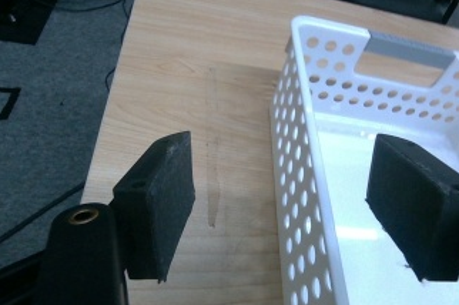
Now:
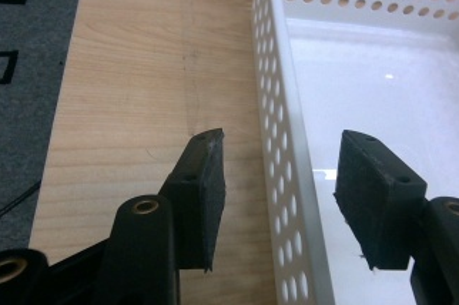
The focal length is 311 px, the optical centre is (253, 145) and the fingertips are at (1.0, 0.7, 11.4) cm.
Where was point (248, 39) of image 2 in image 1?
[266, 128]
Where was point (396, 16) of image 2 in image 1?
[399, 116]
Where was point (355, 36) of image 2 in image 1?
[362, 129]
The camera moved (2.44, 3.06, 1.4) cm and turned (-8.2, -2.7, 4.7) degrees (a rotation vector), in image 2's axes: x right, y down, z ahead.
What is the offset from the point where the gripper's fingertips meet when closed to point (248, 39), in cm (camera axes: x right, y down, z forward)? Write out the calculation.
In image 1: (266, 128)
Lens distortion: small
Corrected for the turn = (266, 128) rotated by (8.2, 2.7, -4.7) degrees = (278, 81)
Disparity in y = 81 - 39 = 42 px
Pixels from centre = 81 - 145 = -64 px
Depth = (focal length * move down - pixels from centre * move ahead) / disparity = (311 * 3.06 - (-64) * 1.4) / 42 = (951.66 - (-89.6)) / 42 = 1041.26 / 42 = 24.8 cm
Right of the camera = (x - centre x) * depth / focal length = (248 - 253) * 24.8 / 311 = -0.4 cm
Down from the camera = (y - centre y) * depth / focal length = (39 - 145) * 24.8 / 311 = -8.5 cm
Offset = (right, down, depth) - fingertips = (-0.4, -8.5, 24.8) - (1.0, 0.7, 11.4) = (-1.4, -9.2, 13.4) cm
Is that point where the fingertips would close? no
